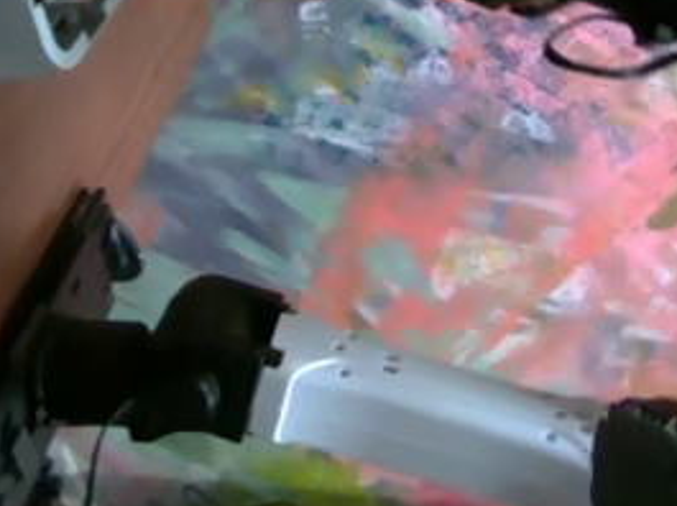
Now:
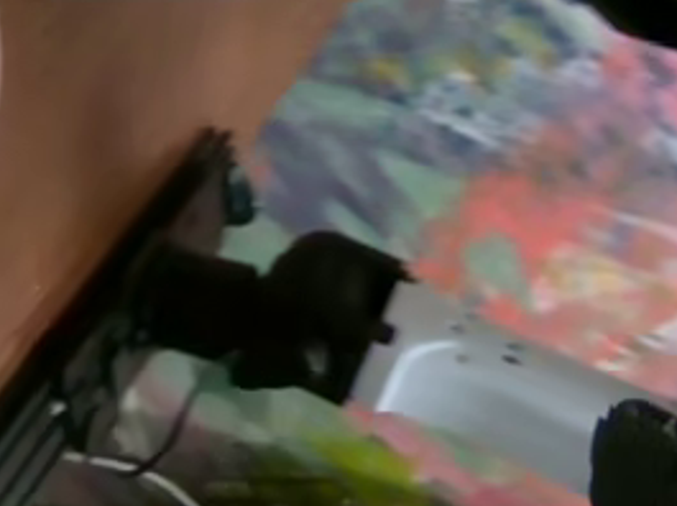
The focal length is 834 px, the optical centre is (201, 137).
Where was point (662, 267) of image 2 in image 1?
[542, 235]
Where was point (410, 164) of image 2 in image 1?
[294, 182]
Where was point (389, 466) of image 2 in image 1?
[336, 476]
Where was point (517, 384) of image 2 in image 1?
[400, 390]
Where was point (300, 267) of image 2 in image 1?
[183, 316]
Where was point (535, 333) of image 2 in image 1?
[440, 322]
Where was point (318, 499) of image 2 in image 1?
out of view
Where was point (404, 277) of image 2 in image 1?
[287, 309]
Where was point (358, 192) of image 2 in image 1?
[252, 216]
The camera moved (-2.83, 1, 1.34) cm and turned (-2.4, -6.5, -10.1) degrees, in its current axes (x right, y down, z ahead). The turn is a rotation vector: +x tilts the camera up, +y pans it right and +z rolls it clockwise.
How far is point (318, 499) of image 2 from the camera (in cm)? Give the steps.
Match in image 1: out of view, so can't triangulate
Estimated depth ≈ 147.2 cm
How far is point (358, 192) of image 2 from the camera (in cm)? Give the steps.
Match in image 1: (252, 216)
Lens distortion: small
Without the rotation = (252, 216) rotated by (2.4, 6.5, 10.1) degrees = (335, 198)
Disparity in x = 335 - 358 = -23 px
Pixels from centre = 335 - 201 = 134 px
Depth = (focal length · move right - pixels from centre · move ahead) / disparity = (834 · (-2.83) - 134 · 1.34) / (-23) = (-2360.22 - 179.56) / (-23) = -2539.78 / (-23) = 110.4 cm
